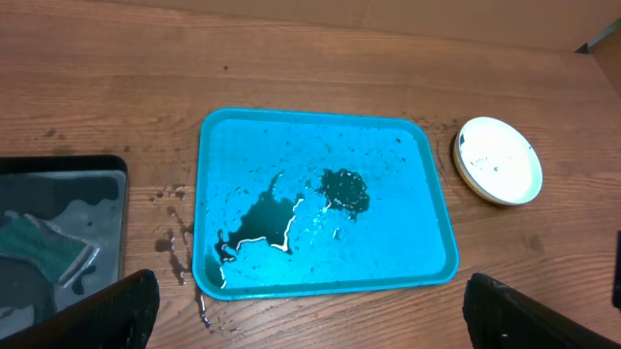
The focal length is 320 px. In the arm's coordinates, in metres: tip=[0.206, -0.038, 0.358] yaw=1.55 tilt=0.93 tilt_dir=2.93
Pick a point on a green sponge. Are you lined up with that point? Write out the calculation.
Green sponge: pixel (44, 246)
Spot straight below the gripper: (240, 315)
Gap right in the picture ≈ -0.251 m
Gap up in the picture ≈ 0.073 m
Picture right, in the arm's axes = (cos(yaw), sin(yaw)) = (cos(1.55), sin(1.55)) = (0.021, 1.000)
Picture up, in the arm's axes = (-sin(yaw), cos(yaw)) = (-1.000, 0.021)
Move = gap right × picture right + gap up × picture up = -0.251 × (0.021, 1.000) + 0.073 × (-1.000, 0.021) = (-0.078, -0.249) m
Goal = tip + move = (0.206, -0.038) + (-0.078, -0.249) = (0.128, -0.287) m
Length of the move = √((-0.078)² + (-0.249)²) = 0.261 m
Lined up (within 0.02 m)? 0.261 ≥ 0.02, so no
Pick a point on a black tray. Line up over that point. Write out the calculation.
Black tray: pixel (121, 196)
Spot straight below the gripper: (240, 315)
Gap right in the picture ≈ -0.180 m
Gap up in the picture ≈ 0.149 m
Picture right, in the arm's axes = (cos(yaw), sin(yaw)) = (cos(1.55), sin(1.55)) = (0.021, 1.000)
Picture up, in the arm's axes = (-sin(yaw), cos(yaw)) = (-1.000, 0.021)
Move = gap right × picture right + gap up × picture up = -0.180 × (0.021, 1.000) + 0.149 × (-1.000, 0.021) = (-0.153, -0.177) m
Goal = tip + move = (0.206, -0.038) + (-0.153, -0.177) = (0.053, -0.215) m
Length of the move = √((-0.153)² + (-0.177)²) = 0.234 m
Lined up already (within 0.02 m)? 0.234 ≥ 0.02, so no
